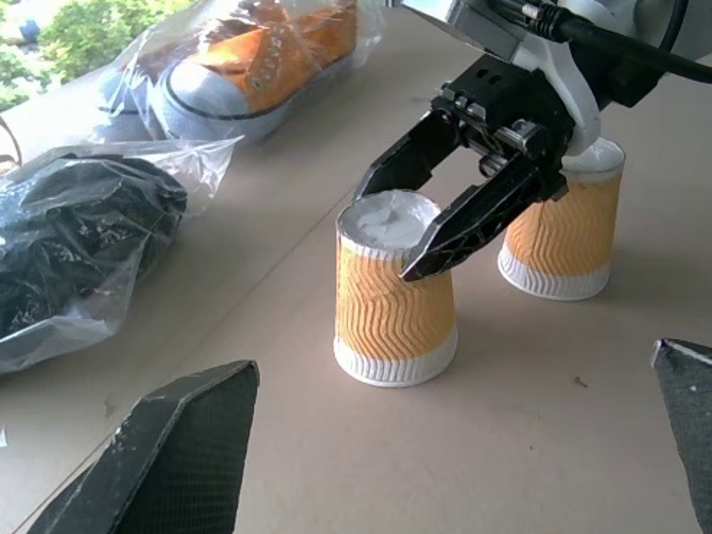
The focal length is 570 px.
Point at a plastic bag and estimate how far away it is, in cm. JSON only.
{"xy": [220, 71], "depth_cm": 46.8}
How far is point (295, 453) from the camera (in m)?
0.272
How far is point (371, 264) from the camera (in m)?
0.260
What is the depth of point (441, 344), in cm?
30.1
